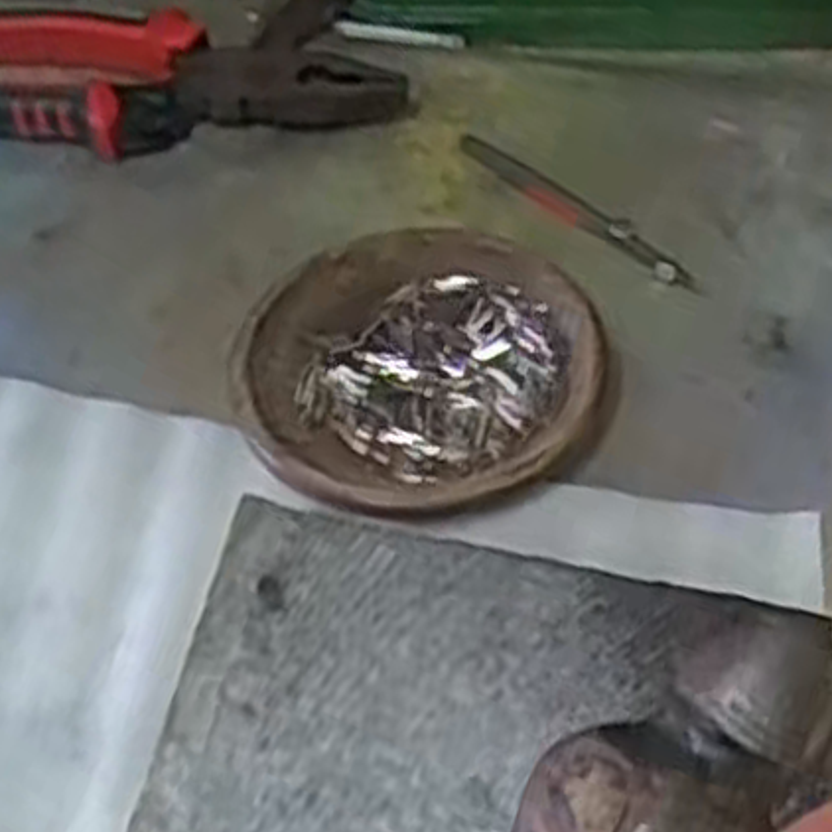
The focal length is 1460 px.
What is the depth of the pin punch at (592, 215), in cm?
51.4
